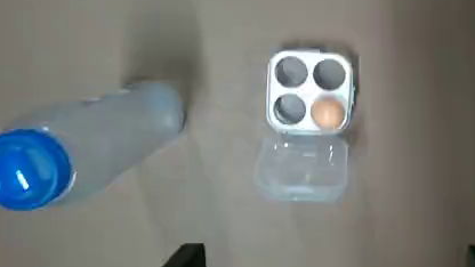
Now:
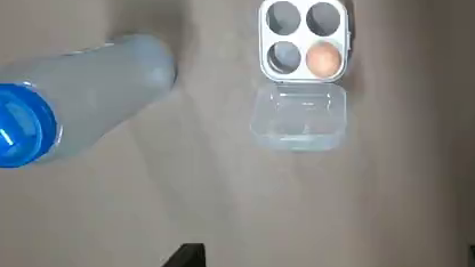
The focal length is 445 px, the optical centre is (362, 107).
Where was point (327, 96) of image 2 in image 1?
[329, 148]
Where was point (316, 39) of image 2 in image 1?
[322, 93]
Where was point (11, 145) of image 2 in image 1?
[27, 189]
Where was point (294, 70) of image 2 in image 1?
[298, 121]
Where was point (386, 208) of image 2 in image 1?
[383, 261]
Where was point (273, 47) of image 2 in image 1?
[280, 98]
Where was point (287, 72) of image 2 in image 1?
[291, 123]
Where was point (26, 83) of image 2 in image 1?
[46, 129]
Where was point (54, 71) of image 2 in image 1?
[73, 117]
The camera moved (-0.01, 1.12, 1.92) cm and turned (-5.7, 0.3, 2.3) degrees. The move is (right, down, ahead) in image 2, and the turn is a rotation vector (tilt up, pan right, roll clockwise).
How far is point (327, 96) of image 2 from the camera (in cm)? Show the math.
Match in image 1: (329, 148)
Lens distortion: small
With the camera's turn undone = (329, 148) rotated by (5.7, -0.3, -2.3) degrees = (328, 105)
Disparity in y = 105 - 96 = 9 px, too small to triangulate
Estimated depth ≈ 55.2 cm
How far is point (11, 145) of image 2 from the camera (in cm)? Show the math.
Match in image 1: (27, 189)
Lens distortion: too large to triangulate
Estimated depth ≈ 31.6 cm
